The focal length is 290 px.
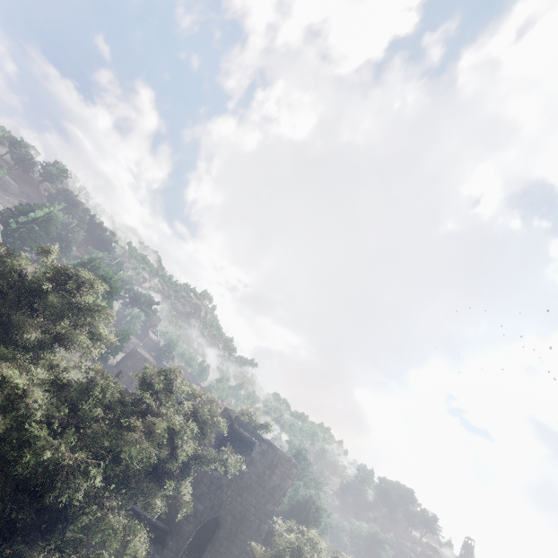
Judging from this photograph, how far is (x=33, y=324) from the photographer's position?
12935 millimetres

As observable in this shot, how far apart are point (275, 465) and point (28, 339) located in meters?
19.0

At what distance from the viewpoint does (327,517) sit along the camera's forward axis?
30.6 meters

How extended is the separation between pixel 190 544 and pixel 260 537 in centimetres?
716

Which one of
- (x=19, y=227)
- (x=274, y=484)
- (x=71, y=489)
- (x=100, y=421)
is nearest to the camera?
(x=71, y=489)

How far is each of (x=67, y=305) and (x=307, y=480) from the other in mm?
44209

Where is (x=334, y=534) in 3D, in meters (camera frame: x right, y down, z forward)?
(14.12, 65.93, 74.40)

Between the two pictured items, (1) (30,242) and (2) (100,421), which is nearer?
(2) (100,421)

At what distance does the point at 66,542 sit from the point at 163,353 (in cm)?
7308

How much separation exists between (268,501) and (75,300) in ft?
65.1

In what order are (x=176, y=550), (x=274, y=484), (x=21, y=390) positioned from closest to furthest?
(x=21, y=390) < (x=176, y=550) < (x=274, y=484)

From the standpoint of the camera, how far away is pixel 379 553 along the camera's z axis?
2802 inches

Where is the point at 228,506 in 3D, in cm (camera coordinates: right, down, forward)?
(-364, 1623, 2044)

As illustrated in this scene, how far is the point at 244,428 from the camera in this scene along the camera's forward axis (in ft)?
90.0

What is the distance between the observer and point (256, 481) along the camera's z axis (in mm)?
21664

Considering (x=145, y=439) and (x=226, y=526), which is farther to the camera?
(x=226, y=526)

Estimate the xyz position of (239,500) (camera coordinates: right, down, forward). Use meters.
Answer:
(-2.87, 16.12, 20.88)

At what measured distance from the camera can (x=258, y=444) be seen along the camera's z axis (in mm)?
22568

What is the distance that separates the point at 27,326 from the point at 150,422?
25.2 feet

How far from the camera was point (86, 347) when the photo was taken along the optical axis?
14.6 meters

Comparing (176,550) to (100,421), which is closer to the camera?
(100,421)

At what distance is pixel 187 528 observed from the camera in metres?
19.0

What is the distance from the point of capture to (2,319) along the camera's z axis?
12.5m
